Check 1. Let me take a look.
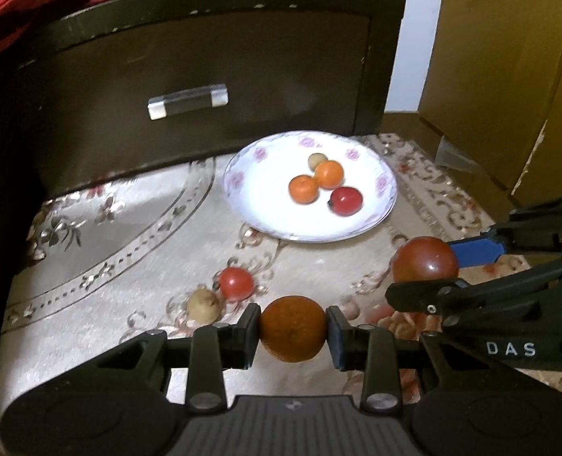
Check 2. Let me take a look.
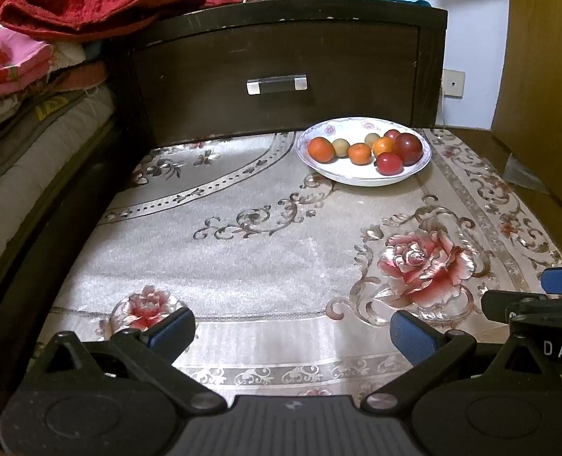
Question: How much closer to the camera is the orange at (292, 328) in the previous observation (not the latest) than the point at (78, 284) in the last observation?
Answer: 14.9 centimeters

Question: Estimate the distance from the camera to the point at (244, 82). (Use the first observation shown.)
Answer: 31.9 centimeters

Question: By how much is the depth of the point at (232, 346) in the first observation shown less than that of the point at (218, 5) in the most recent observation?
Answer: 30.3 centimeters

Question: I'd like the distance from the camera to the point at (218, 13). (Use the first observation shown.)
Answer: 25.0 centimeters

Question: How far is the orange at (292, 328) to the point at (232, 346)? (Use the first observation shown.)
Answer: 3.7 centimeters

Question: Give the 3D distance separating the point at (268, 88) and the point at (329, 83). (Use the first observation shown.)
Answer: 8.1 centimeters

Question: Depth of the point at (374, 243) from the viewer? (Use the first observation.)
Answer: 28.6 centimeters

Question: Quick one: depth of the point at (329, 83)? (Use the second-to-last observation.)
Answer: 35.0 centimeters

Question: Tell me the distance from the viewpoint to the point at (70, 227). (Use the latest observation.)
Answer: 31.6 centimeters

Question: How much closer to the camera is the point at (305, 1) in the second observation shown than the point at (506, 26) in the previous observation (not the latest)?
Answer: 11.4 centimeters

